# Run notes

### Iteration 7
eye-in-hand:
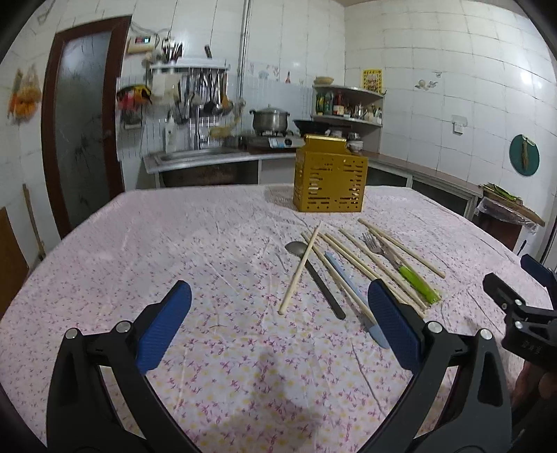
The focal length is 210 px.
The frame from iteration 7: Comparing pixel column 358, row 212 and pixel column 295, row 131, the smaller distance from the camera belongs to pixel column 358, row 212.
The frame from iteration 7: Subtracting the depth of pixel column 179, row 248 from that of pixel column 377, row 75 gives 139.5 cm.

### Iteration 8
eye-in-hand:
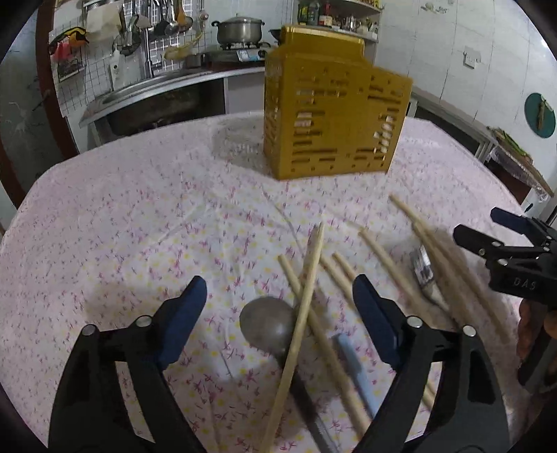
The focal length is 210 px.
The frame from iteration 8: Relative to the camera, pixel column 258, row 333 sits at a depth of 12.1 cm.

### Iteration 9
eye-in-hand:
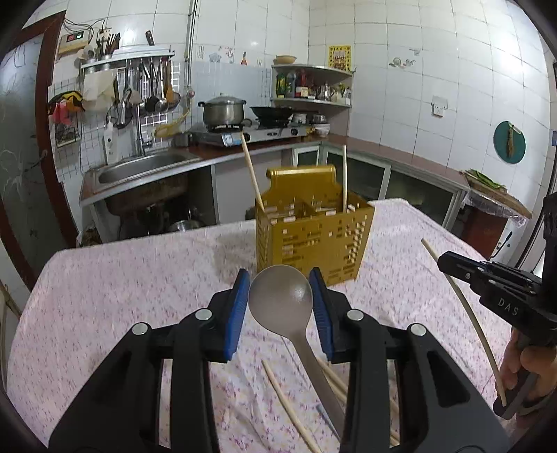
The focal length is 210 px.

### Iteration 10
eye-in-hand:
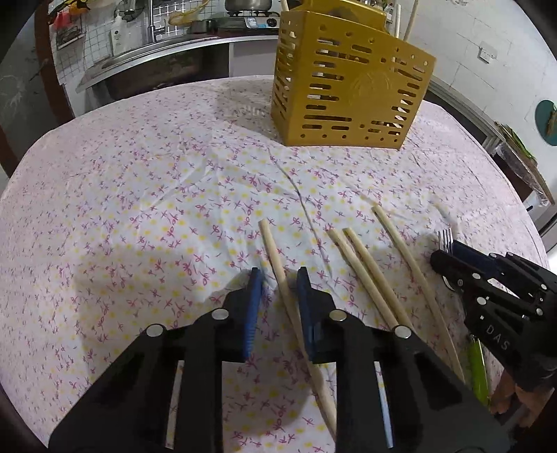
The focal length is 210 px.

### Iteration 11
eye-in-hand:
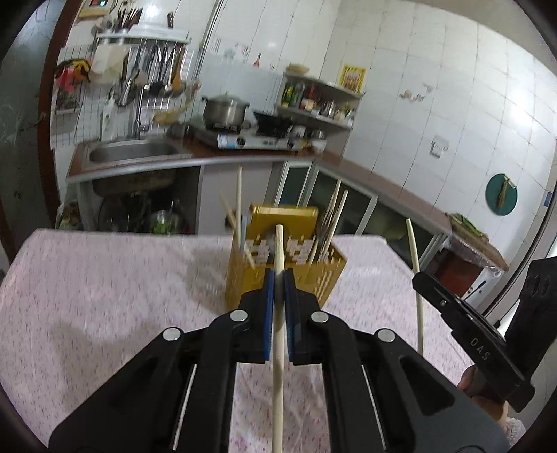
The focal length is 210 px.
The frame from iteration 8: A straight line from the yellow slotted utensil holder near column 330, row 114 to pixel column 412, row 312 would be 18.5 cm long.
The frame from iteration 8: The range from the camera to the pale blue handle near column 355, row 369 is 10.4 cm.
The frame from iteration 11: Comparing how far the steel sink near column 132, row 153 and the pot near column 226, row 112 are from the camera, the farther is the pot.
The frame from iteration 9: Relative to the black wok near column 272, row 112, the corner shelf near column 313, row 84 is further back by 36.1 cm.
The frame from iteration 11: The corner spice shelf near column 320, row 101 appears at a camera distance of 174.1 cm.
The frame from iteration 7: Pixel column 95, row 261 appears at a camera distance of 24.2 cm.
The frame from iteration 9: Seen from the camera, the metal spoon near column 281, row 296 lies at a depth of 11.7 cm.
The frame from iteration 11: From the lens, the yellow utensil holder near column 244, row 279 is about 24.5 cm away.
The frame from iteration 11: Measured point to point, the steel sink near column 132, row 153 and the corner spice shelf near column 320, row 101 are 162.9 cm apart.
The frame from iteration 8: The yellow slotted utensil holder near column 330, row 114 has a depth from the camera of 18.1 cm.
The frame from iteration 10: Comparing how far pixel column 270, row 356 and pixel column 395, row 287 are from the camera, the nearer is pixel column 270, row 356.
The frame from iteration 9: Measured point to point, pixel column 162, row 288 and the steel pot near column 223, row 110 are 105.1 cm apart.
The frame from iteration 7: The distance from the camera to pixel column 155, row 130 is 122.0 cm.
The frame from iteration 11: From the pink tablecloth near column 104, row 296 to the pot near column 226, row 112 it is 107.6 cm.
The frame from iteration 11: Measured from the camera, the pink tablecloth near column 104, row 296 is 24.7 cm away.
